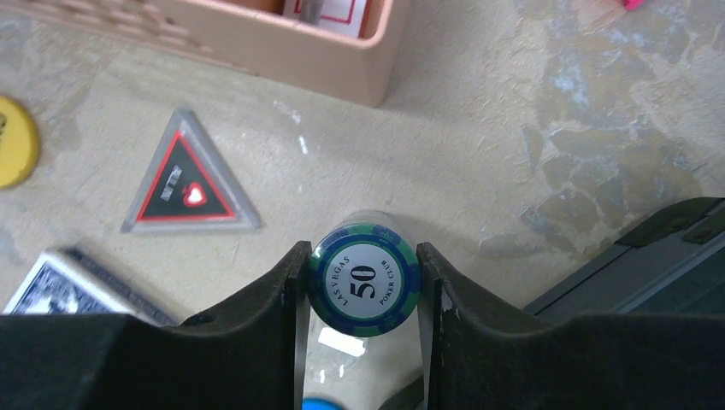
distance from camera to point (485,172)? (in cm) 19.0 centimetres
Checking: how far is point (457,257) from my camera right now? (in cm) 19.4 centimetres
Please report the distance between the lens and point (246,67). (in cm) 18.0 centimetres
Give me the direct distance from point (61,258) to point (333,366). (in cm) 14.9 centimetres
